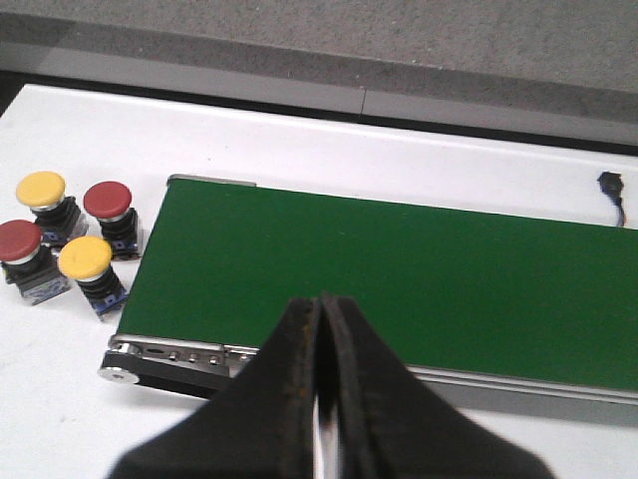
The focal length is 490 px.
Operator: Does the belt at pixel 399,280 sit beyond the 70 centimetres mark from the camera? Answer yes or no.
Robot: No.
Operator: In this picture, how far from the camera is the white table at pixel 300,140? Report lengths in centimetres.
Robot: The z-distance from the camera to the white table at pixel 300,140 is 57.3 centimetres.
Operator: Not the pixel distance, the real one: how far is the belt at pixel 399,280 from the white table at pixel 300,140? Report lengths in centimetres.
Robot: The estimated distance from the white table at pixel 300,140 to the belt at pixel 399,280 is 24.7 centimetres.
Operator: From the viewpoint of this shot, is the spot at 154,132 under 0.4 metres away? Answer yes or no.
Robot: No.
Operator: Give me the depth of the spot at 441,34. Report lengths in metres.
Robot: From the viewpoint of this photo, the spot at 441,34 is 0.561 metres away.
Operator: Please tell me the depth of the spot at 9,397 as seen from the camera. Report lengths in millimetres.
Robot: The spot at 9,397 has a depth from the camera of 375 millimetres.
